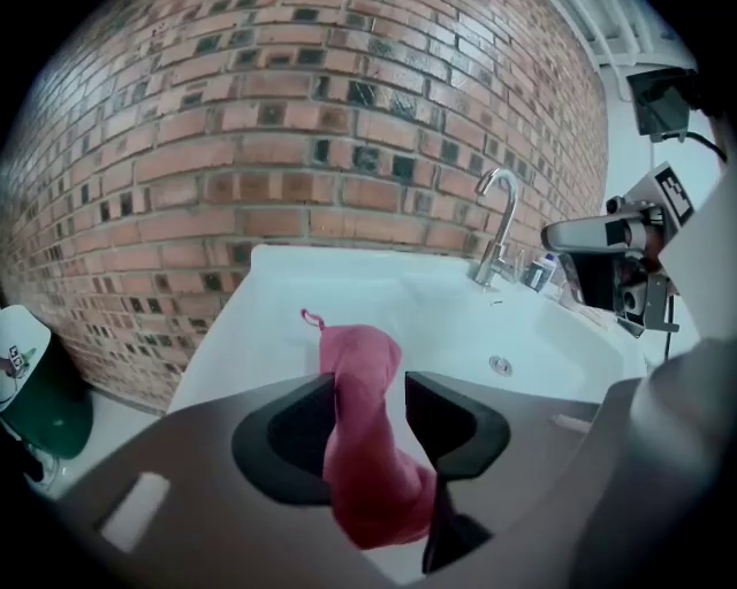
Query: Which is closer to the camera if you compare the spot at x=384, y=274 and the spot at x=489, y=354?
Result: the spot at x=489, y=354
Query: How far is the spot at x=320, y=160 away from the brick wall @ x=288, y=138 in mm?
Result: roughly 66mm
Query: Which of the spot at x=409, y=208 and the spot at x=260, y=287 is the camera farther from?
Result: the spot at x=409, y=208
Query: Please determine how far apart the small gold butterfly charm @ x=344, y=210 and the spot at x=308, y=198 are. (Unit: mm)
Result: I don't see any small gold butterfly charm in this image.
